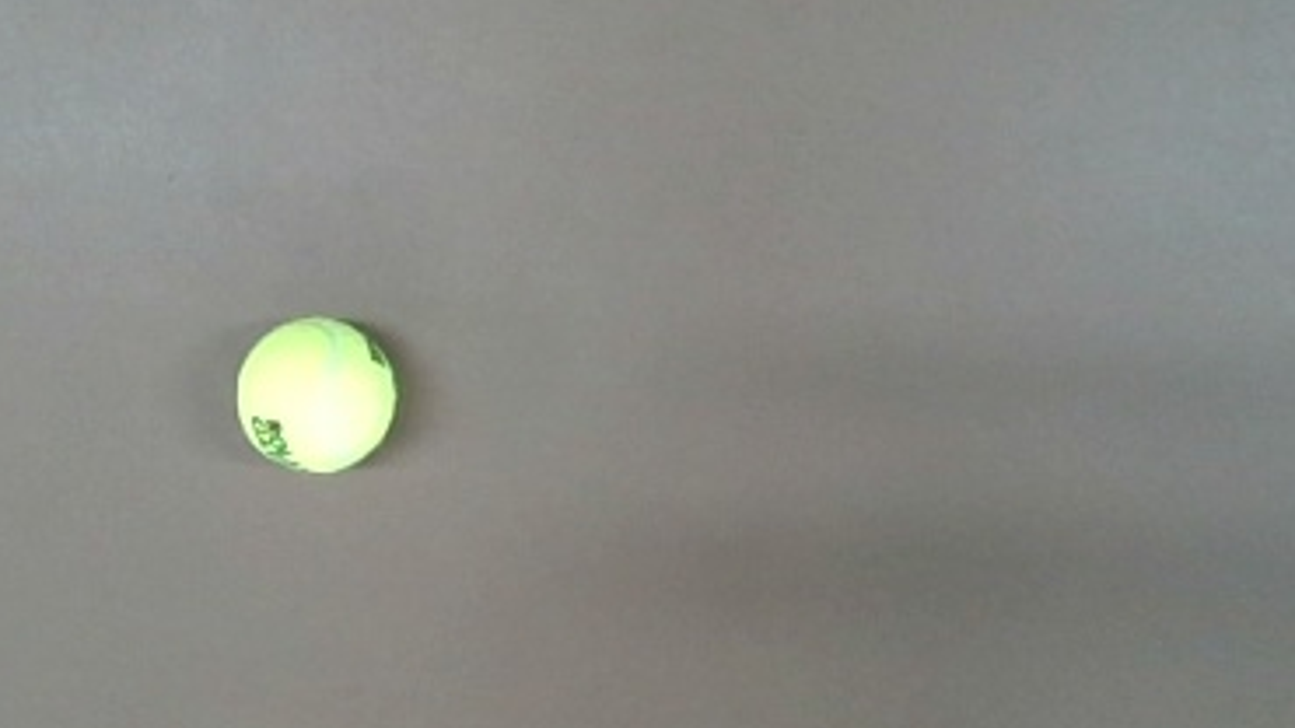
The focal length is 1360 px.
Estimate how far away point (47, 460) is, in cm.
63.7
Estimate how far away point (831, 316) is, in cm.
62.5
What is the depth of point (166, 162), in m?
0.62
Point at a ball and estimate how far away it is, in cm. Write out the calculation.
Position in the image: (313, 379)
Edge pixels: (239, 393), (393, 393)
Size in pixels = 393 - 239 = 154 px
Real size ~ 6.6 cm
Distance = focal length * real size / size in pixels = 1360 * 6.6 / 154 = 58.3 cm
